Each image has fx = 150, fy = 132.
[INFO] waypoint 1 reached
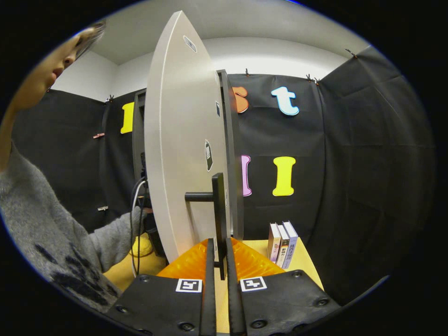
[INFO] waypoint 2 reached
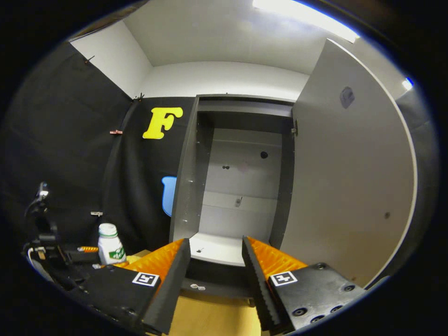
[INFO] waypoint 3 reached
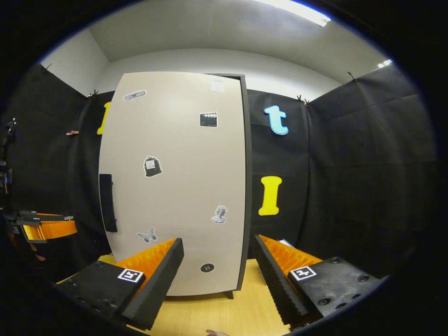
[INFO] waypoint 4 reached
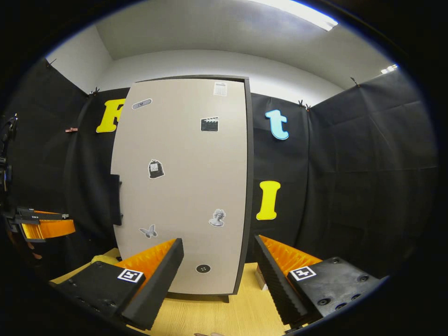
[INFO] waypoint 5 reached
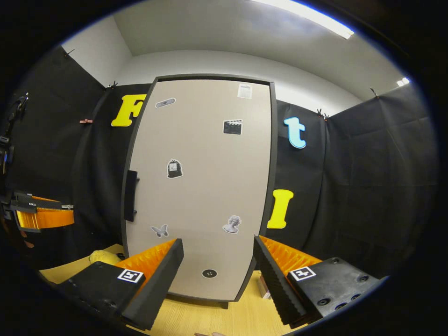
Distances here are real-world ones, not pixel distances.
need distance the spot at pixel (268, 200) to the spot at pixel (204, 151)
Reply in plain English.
As the crow flies, the spot at pixel (268, 200) to the spot at pixel (204, 151) is 7.1 inches.

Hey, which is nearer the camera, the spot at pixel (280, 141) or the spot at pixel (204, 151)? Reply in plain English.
Depth-wise, of the spot at pixel (280, 141) and the spot at pixel (204, 151), the nearer is the spot at pixel (204, 151).

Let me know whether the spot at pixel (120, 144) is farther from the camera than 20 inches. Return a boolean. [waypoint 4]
False

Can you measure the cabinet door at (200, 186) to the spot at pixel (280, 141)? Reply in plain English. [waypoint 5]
In the real scene, the cabinet door at (200, 186) and the spot at pixel (280, 141) are separated by 29.5 inches, point to point.

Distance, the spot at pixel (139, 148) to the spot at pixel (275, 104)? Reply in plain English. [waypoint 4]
Taking depth into account, the spot at pixel (139, 148) and the spot at pixel (275, 104) are 39.3 inches apart.

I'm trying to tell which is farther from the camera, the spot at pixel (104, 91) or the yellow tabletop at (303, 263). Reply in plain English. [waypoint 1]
Comparing the yellow tabletop at (303, 263) and the spot at pixel (104, 91), the more distant object is the spot at pixel (104, 91).

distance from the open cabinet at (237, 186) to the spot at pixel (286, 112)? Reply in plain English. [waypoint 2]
Between the open cabinet at (237, 186) and the spot at pixel (286, 112), the distance is 16.8 inches.

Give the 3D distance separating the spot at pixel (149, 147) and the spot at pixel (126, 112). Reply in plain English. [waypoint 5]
distance from the spot at pixel (149, 147) to the spot at pixel (126, 112) is roughly 30.2 inches

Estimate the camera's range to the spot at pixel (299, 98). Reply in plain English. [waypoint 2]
The spot at pixel (299, 98) sits 14.8 inches from the camera.

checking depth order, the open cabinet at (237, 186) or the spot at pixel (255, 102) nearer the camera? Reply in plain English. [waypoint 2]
Of the open cabinet at (237, 186) and the spot at pixel (255, 102), the one in front from the camera's view is the spot at pixel (255, 102).

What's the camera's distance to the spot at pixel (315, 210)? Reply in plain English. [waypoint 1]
The camera sees the spot at pixel (315, 210) at a depth of 34.9 inches.

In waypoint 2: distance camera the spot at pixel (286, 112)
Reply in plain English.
The distance between the lens and the spot at pixel (286, 112) is 18.1 inches.

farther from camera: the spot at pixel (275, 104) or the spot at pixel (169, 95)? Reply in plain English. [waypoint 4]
Measured from the camera, the farther of the spot at pixel (275, 104) and the spot at pixel (169, 95) is the spot at pixel (275, 104).

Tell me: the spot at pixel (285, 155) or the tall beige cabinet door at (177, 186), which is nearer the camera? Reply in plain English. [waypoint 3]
Of the spot at pixel (285, 155) and the tall beige cabinet door at (177, 186), the one in front from the camera's view is the tall beige cabinet door at (177, 186).

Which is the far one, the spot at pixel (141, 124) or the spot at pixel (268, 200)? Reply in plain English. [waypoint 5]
Ranking the spot at pixel (141, 124) and the spot at pixel (268, 200) by depth, the farther comes out as the spot at pixel (141, 124).

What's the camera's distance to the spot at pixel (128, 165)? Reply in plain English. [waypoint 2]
The spot at pixel (128, 165) is at a depth of 34.7 inches.

